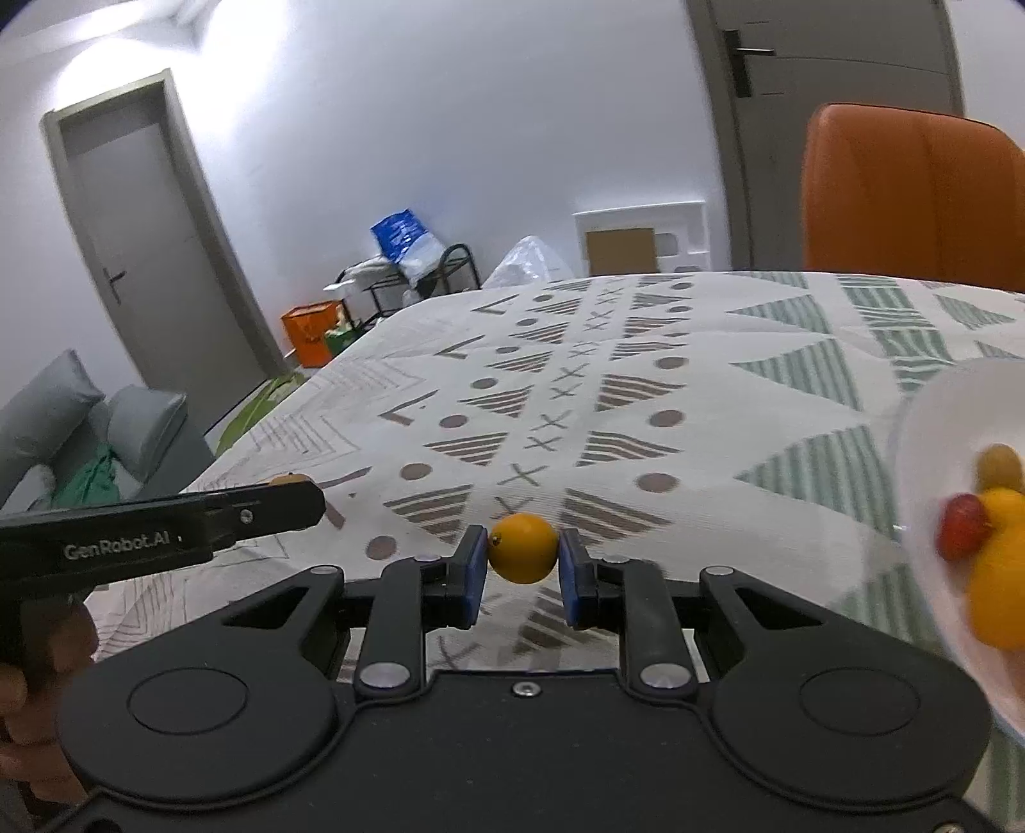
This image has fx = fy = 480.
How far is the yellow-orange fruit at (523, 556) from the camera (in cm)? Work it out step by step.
True size ≈ 2.0 cm
Opposite edges: (523, 512), (523, 584)
Size in the image = 584 − 512 = 72 px
Depth = focal length × true size ÷ size in the image = 480 × 2.0 ÷ 72 = 13.3 cm
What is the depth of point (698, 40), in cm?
102.7
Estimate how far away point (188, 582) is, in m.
0.23
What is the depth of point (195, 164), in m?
1.81
